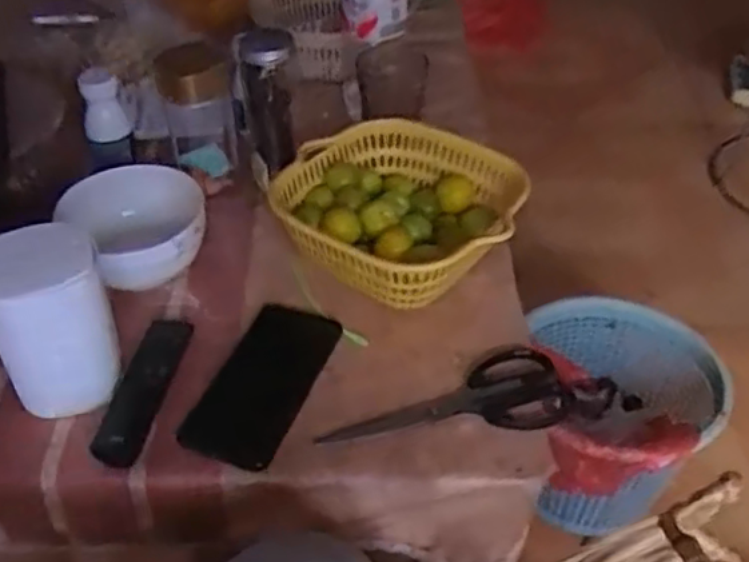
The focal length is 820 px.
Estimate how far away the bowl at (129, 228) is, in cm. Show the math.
Opposite edges: (53, 220), (206, 220)
Physical span across the view ≈ 14.3 cm
Apparent span = 206 - 53 = 153 px
Distance = focal length · physical span / apparent span = 820 · 14.3 / 153 = 76.6 cm
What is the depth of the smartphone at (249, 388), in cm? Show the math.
Opposite edges: (301, 309), (215, 460)
Physical span across the view ≈ 14.1 cm
Apparent span = √((301 - 215)² + (460 - 309)²) = 174 px
Distance = focal length · physical span / apparent span = 820 · 14.1 / 174 = 66.4 cm
